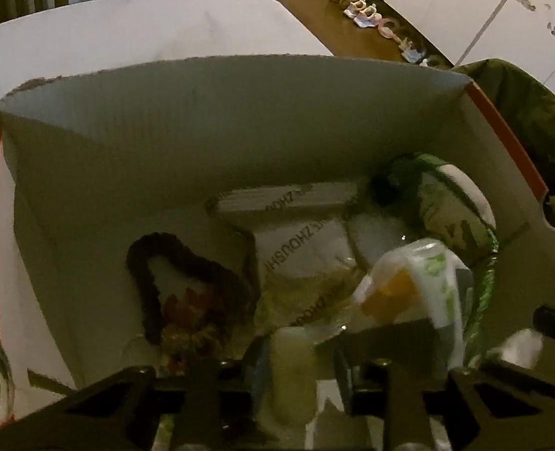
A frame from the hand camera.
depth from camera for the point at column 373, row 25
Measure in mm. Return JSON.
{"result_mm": 1944}

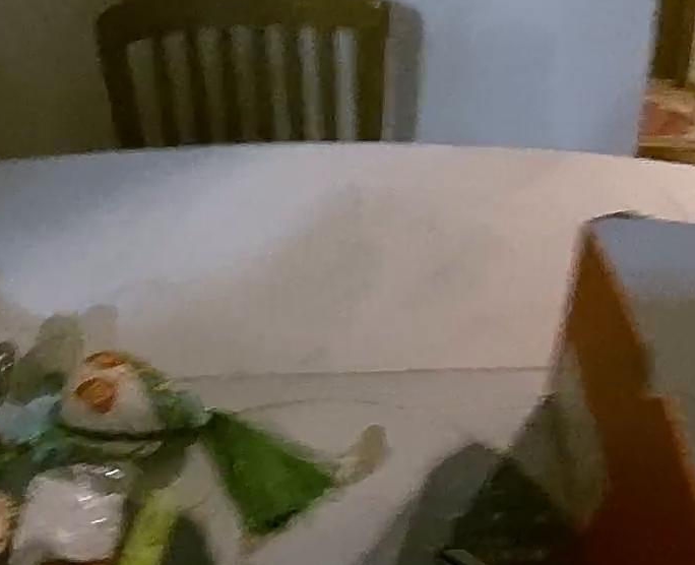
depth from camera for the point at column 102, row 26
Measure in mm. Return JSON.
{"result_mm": 1065}

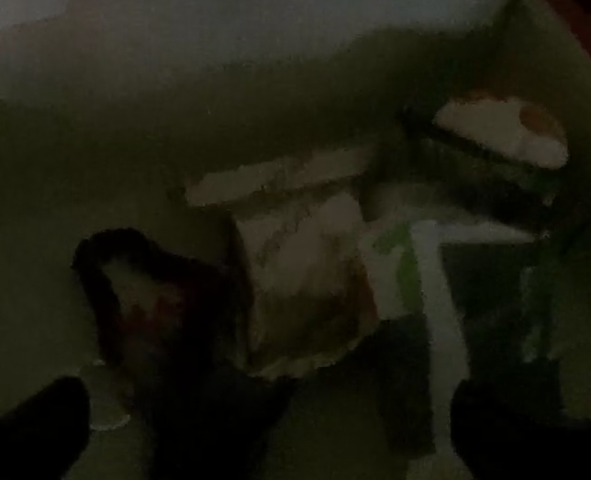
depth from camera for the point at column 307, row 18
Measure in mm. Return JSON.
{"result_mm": 263}

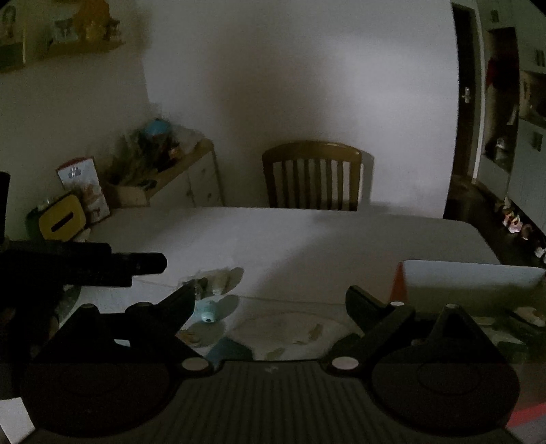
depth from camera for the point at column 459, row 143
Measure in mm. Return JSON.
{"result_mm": 2212}

